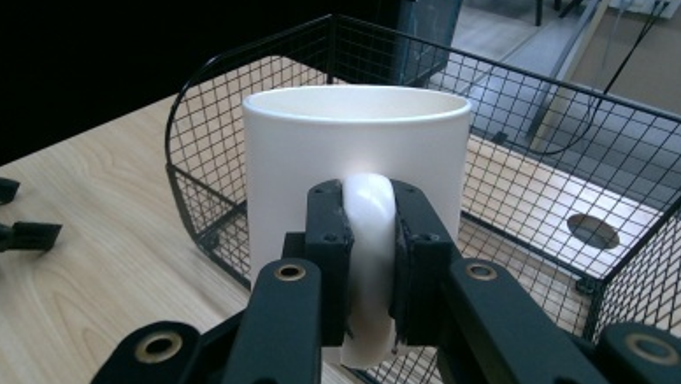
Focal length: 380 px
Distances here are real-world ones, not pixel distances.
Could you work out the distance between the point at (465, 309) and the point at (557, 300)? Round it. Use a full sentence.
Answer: The Euclidean distance from the point at (465, 309) to the point at (557, 300) measures 33cm.
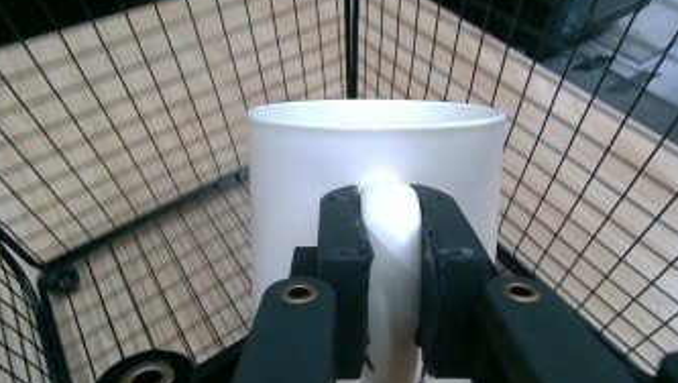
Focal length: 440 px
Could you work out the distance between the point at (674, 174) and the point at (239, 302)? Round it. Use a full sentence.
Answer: The Euclidean distance from the point at (674, 174) to the point at (239, 302) measures 27cm.
